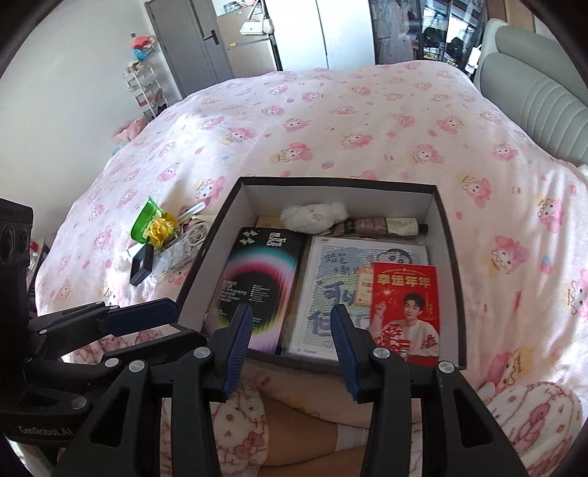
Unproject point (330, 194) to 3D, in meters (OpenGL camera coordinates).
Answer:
(0.056, 0.080, -0.313)

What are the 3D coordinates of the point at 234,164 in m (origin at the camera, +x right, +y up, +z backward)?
(-0.134, 0.205, -0.499)

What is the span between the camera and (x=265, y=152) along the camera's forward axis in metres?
0.517

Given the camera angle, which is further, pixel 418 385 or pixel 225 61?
pixel 225 61

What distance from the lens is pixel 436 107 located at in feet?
1.597

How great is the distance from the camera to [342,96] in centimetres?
66.8

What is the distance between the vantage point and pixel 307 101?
674 millimetres

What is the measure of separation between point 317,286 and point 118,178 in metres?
0.858

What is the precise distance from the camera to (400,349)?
0.702 feet

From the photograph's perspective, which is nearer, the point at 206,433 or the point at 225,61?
the point at 206,433

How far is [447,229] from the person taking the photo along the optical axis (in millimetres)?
222

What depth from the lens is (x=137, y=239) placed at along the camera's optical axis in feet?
1.352

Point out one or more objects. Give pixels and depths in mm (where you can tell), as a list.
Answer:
- bed (331, 121): 567 mm
- grey padded headboard (533, 95)

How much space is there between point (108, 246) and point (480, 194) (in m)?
0.848

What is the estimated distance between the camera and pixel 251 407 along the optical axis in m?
0.198

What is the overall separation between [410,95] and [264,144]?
576 mm

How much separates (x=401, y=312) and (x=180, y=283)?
0.340m

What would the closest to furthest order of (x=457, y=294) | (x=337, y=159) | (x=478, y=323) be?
(x=457, y=294), (x=478, y=323), (x=337, y=159)
